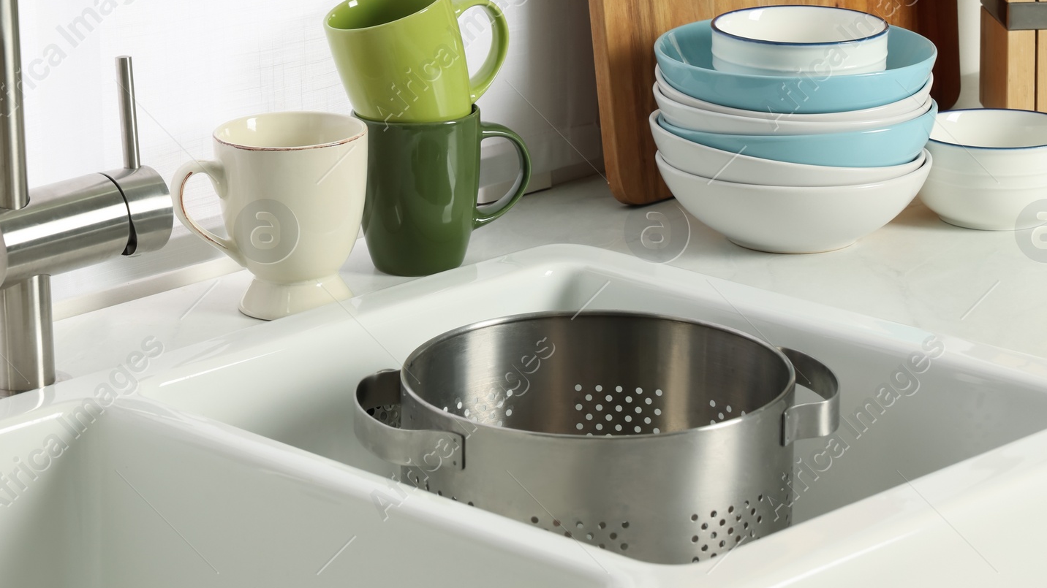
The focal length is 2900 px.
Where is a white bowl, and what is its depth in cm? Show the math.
Position in the image: (779, 120)
Edges: (663, 112), (923, 112)
Apparent size = 923 - 663 = 260 px
Actual size ~ 16.1 cm
Depth = focal length * actual size / apparent size = 2900 * 16.1 / 260 = 179.6 cm
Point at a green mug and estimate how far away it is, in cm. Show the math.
Position in the image: (411, 51)
Edges: (328, 44), (505, 58)
Apparent size = sqrt((505 - 328)**2 + (58 - 44)**2) = 178 px
Actual size ~ 10.6 cm
Depth = focal length * actual size / apparent size = 2900 * 10.6 / 178 = 172.7 cm
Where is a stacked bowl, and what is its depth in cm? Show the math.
Position in the image: (793, 123)
Edges: (649, 120), (930, 127)
Apparent size = sqrt((930 - 649)**2 + (127 - 120)**2) = 281 px
Actual size ~ 17.3 cm
Depth = focal length * actual size / apparent size = 2900 * 17.3 / 281 = 178.5 cm
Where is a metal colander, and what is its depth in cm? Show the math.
Position in the image: (605, 426)
Edges: (357, 409), (830, 433)
Apparent size = sqrt((830 - 357)**2 + (433 - 409)**2) = 474 px
Actual size ~ 24.8 cm
Depth = focal length * actual size / apparent size = 2900 * 24.8 / 474 = 151.7 cm
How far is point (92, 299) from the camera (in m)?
1.707
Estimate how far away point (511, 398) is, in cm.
161.7
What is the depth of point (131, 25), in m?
1.725
